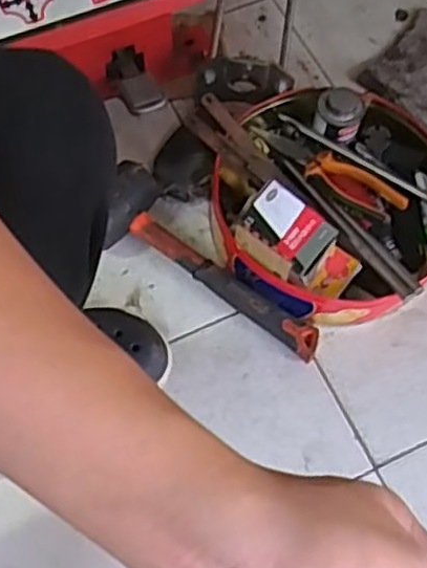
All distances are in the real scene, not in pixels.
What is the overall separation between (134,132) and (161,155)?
0.06 meters

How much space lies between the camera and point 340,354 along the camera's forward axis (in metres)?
0.78

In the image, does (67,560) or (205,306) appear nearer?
(67,560)

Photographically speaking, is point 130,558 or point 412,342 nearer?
point 130,558

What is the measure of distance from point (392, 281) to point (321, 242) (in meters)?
0.08

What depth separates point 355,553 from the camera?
240 millimetres

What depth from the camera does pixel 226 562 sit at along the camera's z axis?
241 mm

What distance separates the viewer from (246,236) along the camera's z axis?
2.360ft

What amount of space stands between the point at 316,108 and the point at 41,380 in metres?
0.67

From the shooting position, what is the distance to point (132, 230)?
792 mm

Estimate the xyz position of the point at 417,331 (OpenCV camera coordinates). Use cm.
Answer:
(21.6, 4.9, 79.6)

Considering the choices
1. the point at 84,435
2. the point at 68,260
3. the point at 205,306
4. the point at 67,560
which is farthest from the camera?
the point at 205,306

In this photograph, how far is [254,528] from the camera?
0.24 meters

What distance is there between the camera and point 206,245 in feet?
2.73

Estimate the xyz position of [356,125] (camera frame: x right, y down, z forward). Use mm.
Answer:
(162, -181, 826)

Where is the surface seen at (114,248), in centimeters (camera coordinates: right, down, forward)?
(-10.9, -3.9, 80.8)

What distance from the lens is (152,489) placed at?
24.1 centimetres

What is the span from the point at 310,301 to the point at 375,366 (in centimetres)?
10.7

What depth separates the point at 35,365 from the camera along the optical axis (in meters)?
0.24

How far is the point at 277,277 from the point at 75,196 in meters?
0.43

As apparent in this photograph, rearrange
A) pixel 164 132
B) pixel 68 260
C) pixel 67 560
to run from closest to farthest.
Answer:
1. pixel 68 260
2. pixel 67 560
3. pixel 164 132

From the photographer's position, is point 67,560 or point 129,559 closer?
point 129,559
